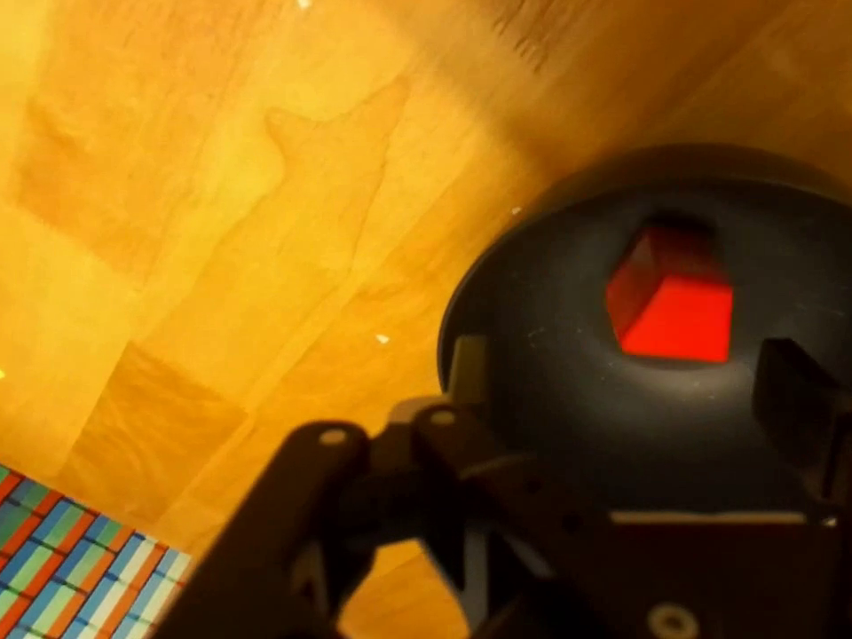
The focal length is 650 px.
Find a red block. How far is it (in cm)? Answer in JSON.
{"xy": [668, 287], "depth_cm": 21.4}
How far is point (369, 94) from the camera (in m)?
0.240
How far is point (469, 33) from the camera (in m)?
0.220
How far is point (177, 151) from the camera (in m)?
0.271
